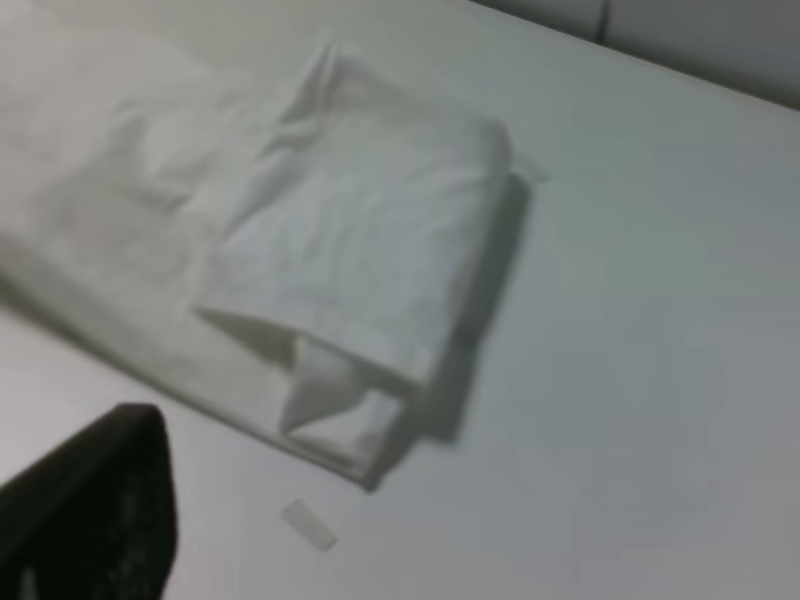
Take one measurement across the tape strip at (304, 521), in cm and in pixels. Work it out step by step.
Actual span ~ 2.8 cm
Edge pixels: (288, 504), (330, 547)
Apparent span = sqrt((330 - 288)**2 + (547 - 504)**2) = 60 px
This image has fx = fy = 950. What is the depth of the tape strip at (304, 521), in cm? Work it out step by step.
Distance from the camera = focal length * actual span / apparent span = 950 * 2.8 / 60 = 44.3 cm
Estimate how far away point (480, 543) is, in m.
0.426
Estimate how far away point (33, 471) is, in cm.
10.0
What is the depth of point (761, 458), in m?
0.481
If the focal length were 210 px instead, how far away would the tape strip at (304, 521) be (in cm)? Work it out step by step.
Distance from the camera = focal length * actual span / apparent span = 210 * 2.8 / 60 = 9.8 cm
